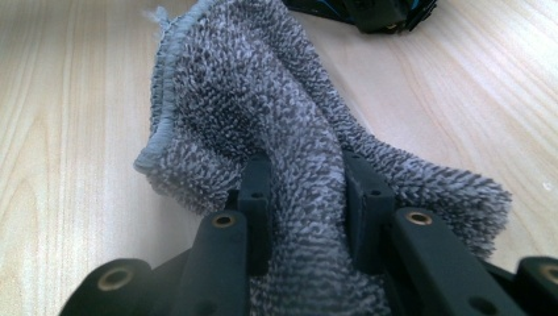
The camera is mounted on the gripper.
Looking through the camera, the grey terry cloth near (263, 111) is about 9.5 centimetres away.
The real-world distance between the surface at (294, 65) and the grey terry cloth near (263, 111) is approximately 3.2 centimetres.
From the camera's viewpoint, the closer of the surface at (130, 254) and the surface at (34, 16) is the surface at (130, 254).
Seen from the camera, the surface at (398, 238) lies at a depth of 6.5 centimetres.
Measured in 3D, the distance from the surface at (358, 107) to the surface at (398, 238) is 8.6 centimetres.
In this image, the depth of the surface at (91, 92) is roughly 16.4 centimetres.
